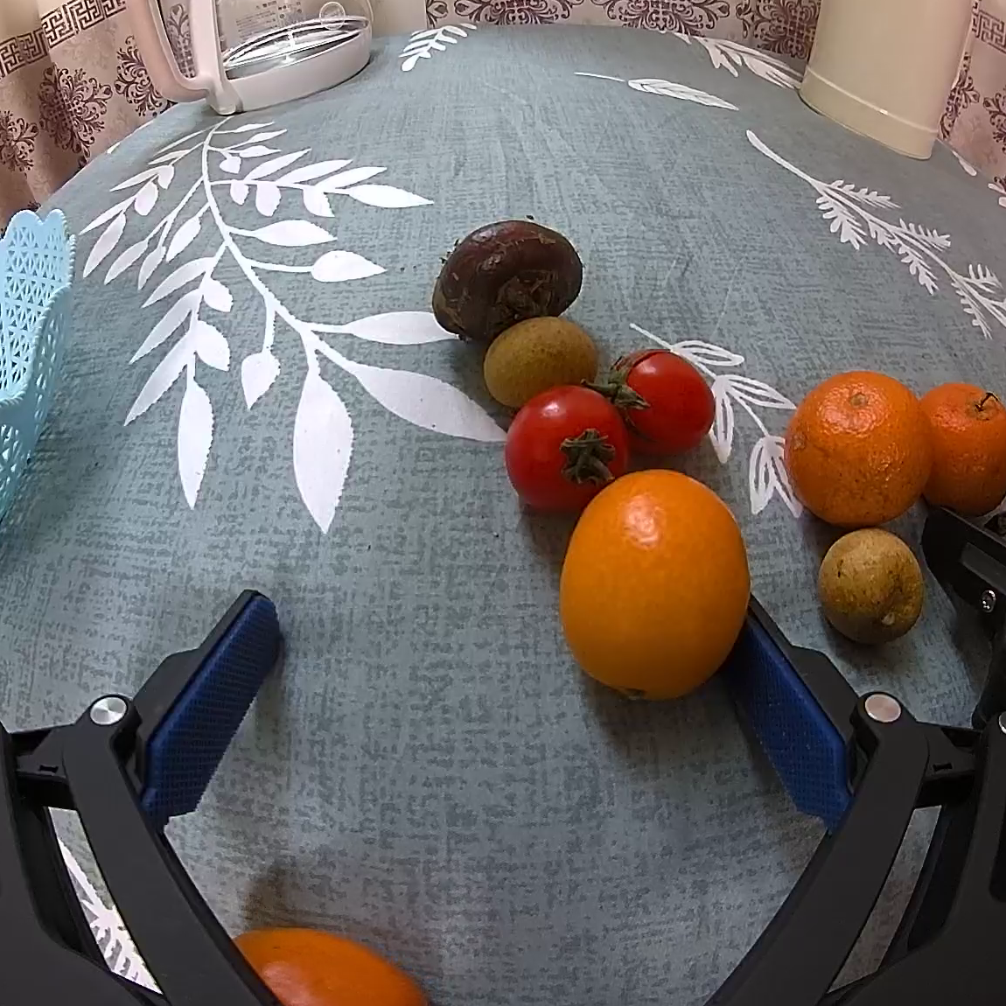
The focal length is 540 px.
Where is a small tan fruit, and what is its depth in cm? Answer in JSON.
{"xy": [541, 359], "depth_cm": 13.0}
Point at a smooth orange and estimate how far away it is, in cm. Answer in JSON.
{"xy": [654, 584], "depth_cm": 8.3}
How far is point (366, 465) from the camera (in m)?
0.137
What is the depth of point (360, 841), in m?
0.083
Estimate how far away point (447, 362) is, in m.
0.156
